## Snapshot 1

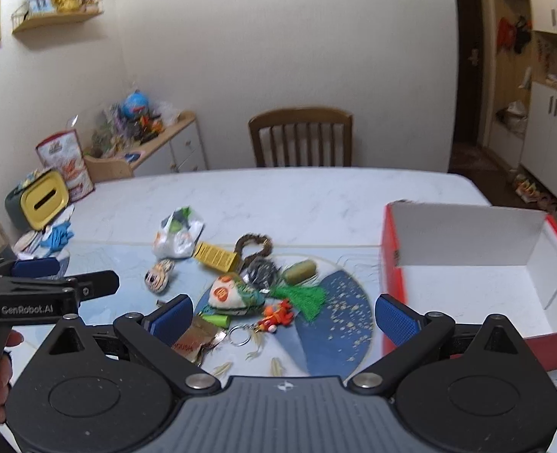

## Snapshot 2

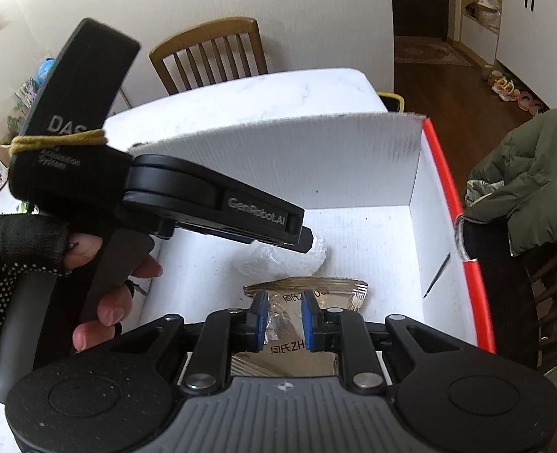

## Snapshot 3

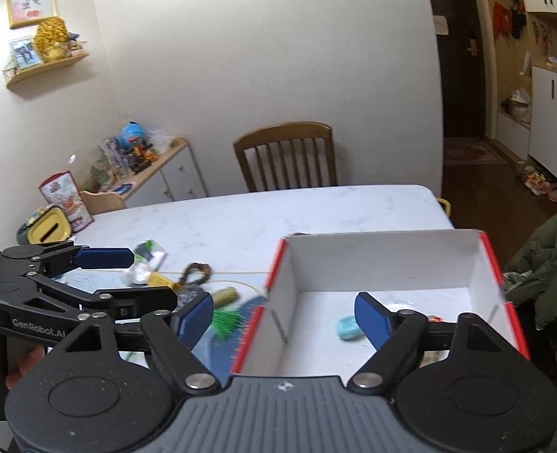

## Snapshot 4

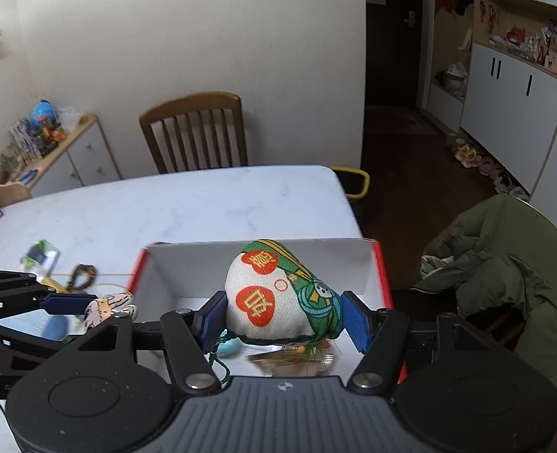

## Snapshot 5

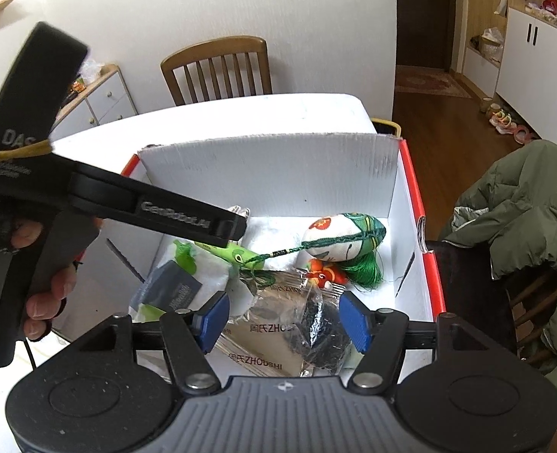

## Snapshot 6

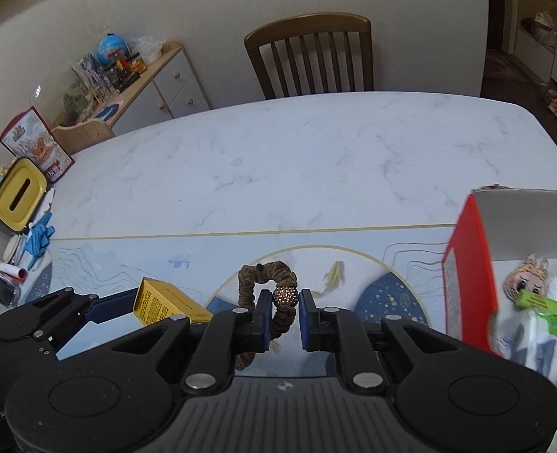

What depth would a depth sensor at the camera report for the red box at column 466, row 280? 18.2 cm, roughly.
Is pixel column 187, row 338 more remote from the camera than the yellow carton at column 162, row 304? no
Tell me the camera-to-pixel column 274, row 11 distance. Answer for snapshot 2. That's 89.2 cm.
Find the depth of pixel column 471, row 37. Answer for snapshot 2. Roughly 170.8 cm.
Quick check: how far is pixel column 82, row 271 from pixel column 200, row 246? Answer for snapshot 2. The distance is about 19.0 cm.
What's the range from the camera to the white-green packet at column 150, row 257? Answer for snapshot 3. Its depth is about 58.9 cm.
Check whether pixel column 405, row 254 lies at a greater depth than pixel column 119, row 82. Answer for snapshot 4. yes
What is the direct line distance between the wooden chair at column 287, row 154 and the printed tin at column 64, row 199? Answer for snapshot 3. approx 97.5 cm
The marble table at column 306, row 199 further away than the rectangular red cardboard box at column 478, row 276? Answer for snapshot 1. yes
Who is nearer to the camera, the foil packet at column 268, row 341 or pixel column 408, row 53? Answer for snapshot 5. The foil packet at column 268, row 341 is nearer the lens.
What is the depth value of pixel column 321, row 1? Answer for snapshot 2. The camera is 84.6 cm from pixel column 321, row 1.
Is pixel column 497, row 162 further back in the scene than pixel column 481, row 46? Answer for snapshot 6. no
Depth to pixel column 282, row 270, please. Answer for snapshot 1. It's roughly 42.9 cm from the lens.
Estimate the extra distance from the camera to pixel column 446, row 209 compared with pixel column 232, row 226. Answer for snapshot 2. Pixel column 446, row 209 is farther by 3.9 cm.
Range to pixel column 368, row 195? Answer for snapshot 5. 28.4 cm.
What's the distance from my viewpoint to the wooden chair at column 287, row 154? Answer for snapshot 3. Roughly 129.7 cm from the viewpoint.
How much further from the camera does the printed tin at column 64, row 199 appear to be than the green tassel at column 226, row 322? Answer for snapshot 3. By about 39.7 cm.
